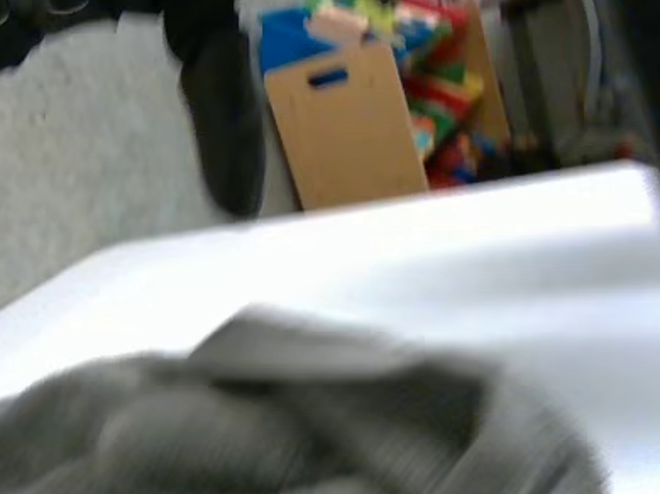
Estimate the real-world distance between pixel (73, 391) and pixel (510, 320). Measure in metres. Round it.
0.28 m
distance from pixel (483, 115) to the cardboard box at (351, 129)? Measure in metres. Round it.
0.71 m
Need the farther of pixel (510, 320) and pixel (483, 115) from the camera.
Pixel (483, 115)
